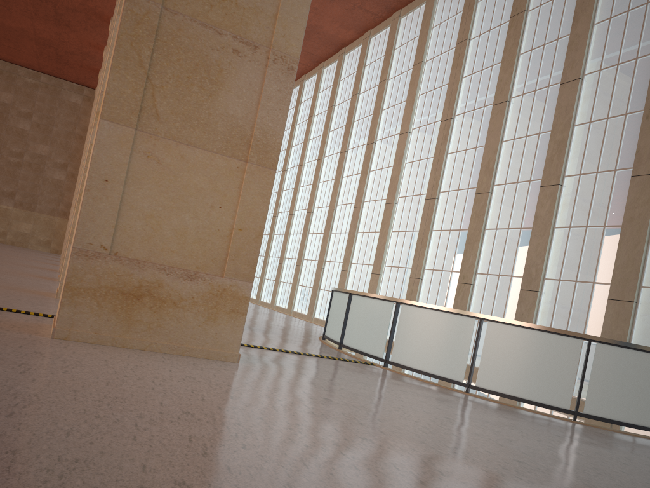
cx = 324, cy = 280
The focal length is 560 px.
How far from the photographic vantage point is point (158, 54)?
918 cm

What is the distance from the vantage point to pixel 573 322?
16.7 meters

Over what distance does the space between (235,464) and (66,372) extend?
3.12 m

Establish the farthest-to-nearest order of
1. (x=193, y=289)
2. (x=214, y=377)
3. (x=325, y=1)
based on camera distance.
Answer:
(x=325, y=1) → (x=193, y=289) → (x=214, y=377)

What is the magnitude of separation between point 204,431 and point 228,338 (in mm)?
4625

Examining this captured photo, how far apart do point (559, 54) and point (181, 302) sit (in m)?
16.5

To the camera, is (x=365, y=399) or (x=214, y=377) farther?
(x=365, y=399)

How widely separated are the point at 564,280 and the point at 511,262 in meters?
2.44

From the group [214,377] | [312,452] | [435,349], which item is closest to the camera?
[312,452]

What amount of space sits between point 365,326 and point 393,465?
9.52 metres

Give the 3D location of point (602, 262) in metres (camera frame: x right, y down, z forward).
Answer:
(8.01, -0.54, 16.23)

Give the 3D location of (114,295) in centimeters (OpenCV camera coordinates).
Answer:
(-341, 24, 911)

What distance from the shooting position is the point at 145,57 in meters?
9.08

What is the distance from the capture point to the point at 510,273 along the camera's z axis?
19.4 m

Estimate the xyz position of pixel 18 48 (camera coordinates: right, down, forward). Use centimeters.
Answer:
(-2710, -2053, 4970)

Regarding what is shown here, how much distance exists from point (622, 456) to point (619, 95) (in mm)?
12378

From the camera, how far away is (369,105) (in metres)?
31.7

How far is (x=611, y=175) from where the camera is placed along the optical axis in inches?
650

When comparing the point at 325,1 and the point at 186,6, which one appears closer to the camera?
the point at 186,6

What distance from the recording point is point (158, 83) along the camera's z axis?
9215 millimetres

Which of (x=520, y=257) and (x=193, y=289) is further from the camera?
(x=520, y=257)

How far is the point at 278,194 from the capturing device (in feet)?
139

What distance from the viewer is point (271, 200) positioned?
1735 inches
